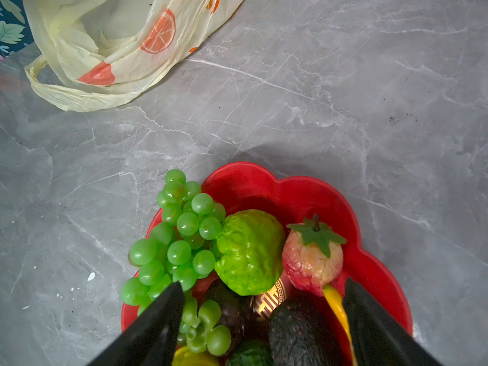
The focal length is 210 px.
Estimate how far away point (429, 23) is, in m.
0.238
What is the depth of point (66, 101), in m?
0.304
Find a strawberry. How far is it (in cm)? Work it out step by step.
Pixel: (313, 254)
Edge pixels: (283, 249), (342, 259)
Apparent size = √((342 - 283)² + (259 - 249)²) = 60 px
True size ≈ 4.6 cm
Depth = focal length · true size / apparent size = 210 · 4.6 / 60 = 16.1 cm
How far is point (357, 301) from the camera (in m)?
0.081
